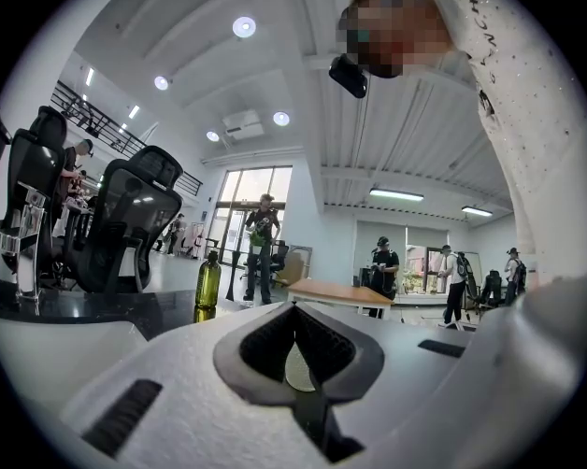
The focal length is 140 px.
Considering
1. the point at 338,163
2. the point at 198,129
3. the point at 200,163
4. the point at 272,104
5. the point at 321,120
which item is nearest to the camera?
the point at 321,120

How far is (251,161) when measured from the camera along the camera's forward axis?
514.1 cm

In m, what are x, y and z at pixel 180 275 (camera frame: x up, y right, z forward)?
(-0.795, -2.182, 2.262)

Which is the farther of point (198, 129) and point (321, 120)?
point (198, 129)

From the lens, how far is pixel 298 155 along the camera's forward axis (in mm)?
4555

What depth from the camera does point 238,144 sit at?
4820 mm

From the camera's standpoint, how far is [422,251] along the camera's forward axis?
131.96 inches

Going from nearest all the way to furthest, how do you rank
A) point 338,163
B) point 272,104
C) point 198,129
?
point 338,163 → point 272,104 → point 198,129

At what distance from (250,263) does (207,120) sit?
16.897ft

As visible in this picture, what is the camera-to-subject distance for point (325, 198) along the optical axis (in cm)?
387.4

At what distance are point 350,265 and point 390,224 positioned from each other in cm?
176.6

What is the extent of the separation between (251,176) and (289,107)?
9.617 ft

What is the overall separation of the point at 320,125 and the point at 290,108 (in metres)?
2.448

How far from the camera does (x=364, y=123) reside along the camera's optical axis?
1.537 m

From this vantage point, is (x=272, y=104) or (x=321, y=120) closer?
(x=321, y=120)

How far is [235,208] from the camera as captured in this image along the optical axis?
5.120 metres

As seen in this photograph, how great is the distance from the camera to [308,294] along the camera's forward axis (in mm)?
1223

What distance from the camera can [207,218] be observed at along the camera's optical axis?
4978 mm

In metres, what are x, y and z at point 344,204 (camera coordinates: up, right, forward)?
(0.899, 1.505, 3.981)

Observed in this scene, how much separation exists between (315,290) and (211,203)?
5.398 m

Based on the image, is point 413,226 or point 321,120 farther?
point 413,226

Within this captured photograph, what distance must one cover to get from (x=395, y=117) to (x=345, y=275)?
357.0 cm

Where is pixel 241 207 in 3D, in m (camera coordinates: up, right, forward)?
(1.001, -1.947, 5.067)
